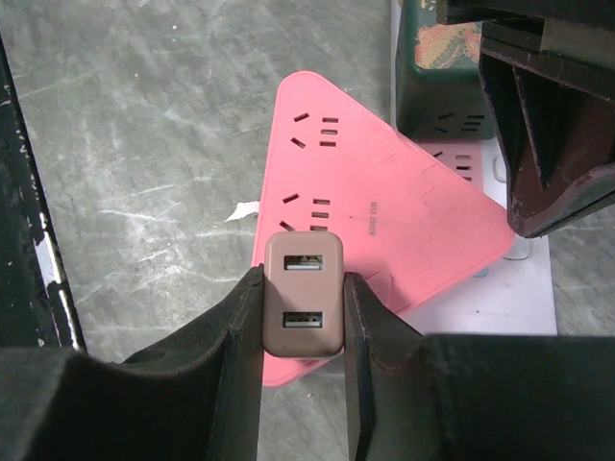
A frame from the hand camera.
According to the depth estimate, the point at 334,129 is 7.7 inches from the camera.
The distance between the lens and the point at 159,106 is 11.1 inches.
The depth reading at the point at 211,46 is 11.5 inches.
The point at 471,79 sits 6.6 inches from the camera.
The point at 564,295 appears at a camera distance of 9.0 inches.
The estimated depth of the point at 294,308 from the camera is 5.1 inches.
